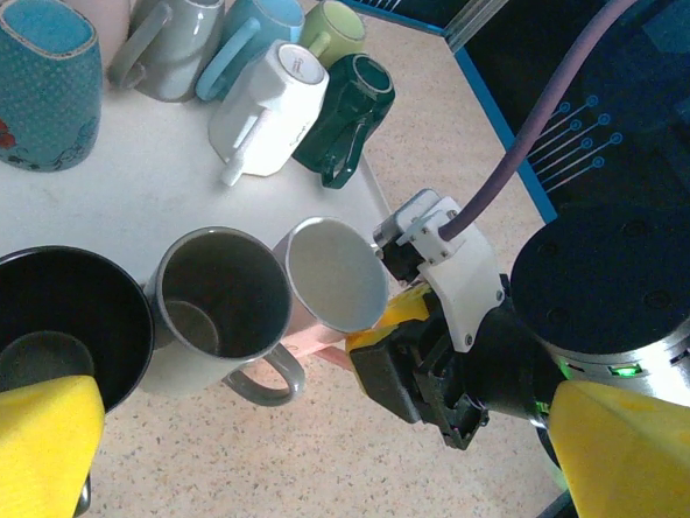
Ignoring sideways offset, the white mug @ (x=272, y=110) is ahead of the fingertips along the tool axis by 31.6 cm.
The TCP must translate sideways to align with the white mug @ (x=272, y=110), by 4.5 cm left.
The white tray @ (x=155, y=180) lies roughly 33.6 cm from the fingertips.
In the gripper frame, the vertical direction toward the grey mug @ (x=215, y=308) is down.
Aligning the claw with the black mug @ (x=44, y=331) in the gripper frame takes 17.8 cm left and 11.1 cm down.
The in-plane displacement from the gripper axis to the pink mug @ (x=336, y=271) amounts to 0.8 cm right and 10.3 cm down.
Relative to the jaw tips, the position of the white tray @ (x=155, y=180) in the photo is higher.
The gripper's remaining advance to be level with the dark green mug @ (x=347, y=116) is 37.2 cm.
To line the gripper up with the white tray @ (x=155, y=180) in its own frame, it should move 14.6 cm left and 5.9 cm down.
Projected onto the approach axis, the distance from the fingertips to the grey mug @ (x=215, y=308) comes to 20.9 cm.
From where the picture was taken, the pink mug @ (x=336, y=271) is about 33.8 cm away.
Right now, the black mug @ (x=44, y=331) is 26.2 cm from the gripper tips.
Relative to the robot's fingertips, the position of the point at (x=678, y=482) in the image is lower.
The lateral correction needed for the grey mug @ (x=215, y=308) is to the left.
